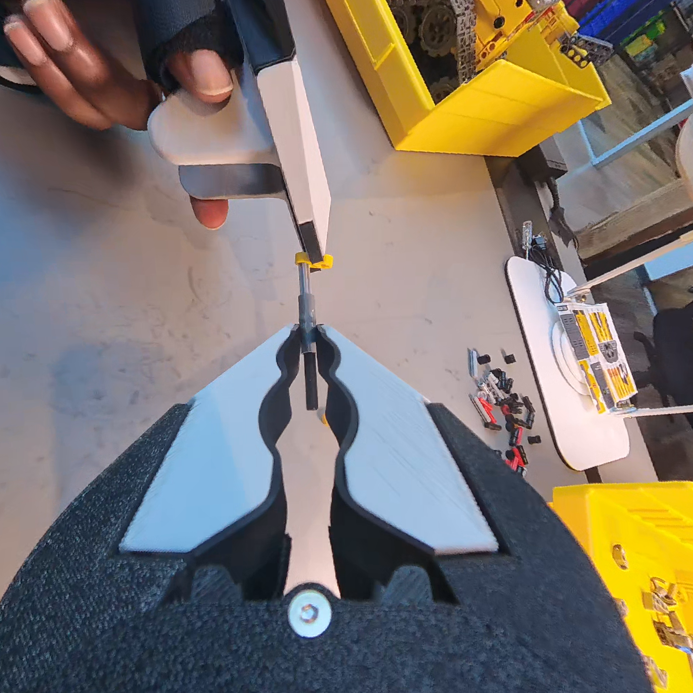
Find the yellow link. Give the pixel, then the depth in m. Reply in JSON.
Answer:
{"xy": [326, 262], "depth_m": 0.158}

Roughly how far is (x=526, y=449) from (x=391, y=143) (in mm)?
299

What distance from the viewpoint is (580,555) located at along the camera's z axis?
6.5 centimetres

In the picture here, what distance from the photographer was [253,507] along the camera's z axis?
2.64 inches

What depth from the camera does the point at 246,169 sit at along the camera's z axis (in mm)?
172

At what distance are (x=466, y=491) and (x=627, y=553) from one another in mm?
430

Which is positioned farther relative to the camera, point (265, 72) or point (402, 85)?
point (402, 85)

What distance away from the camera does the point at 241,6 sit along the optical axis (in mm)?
128

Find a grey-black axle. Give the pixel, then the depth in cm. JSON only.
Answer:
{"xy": [308, 338], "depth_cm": 14.3}

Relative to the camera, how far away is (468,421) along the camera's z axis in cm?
30.7

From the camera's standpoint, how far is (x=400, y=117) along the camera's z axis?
33.4 cm

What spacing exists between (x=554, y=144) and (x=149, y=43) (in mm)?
591

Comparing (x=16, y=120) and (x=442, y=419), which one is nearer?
(x=442, y=419)

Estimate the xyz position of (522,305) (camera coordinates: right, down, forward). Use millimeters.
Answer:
(178, -40, 414)

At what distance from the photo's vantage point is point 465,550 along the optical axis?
2.51 inches

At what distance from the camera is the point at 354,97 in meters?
0.354

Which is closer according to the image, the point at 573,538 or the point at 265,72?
the point at 573,538

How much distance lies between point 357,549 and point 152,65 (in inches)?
6.46

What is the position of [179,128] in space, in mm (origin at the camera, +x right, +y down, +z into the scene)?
(-62, -80, 141)
